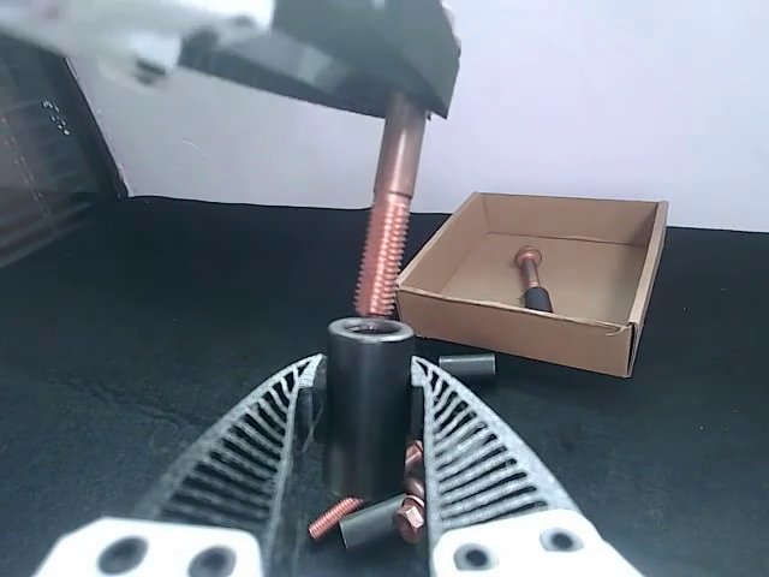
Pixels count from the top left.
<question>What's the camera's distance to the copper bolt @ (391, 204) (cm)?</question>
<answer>about 11.9 cm</answer>
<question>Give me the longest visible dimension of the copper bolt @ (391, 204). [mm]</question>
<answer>about 47 mm</answer>
